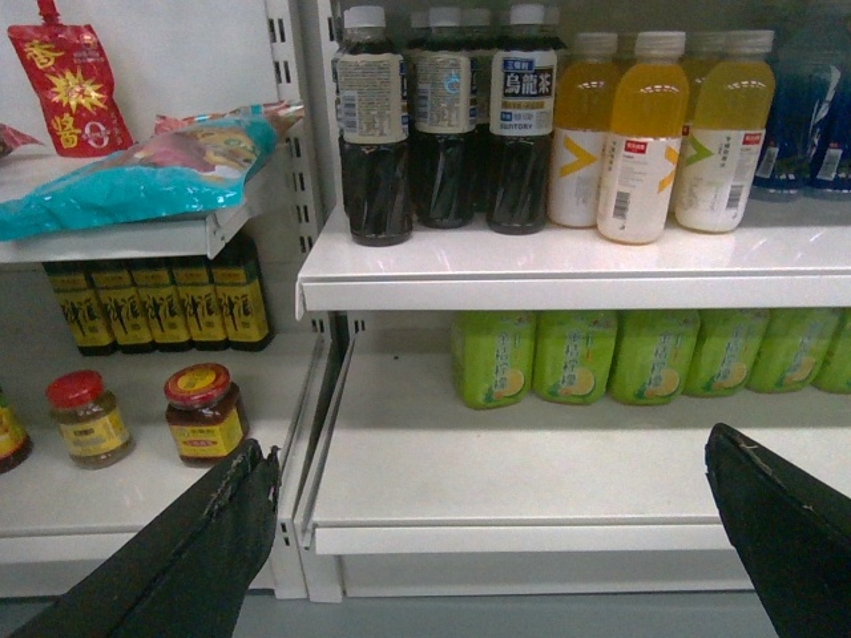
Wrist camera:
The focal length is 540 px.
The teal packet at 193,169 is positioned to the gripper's left.
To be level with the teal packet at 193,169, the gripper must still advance 392 mm.
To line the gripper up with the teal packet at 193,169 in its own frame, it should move 211 mm to the left and 46 mm down.
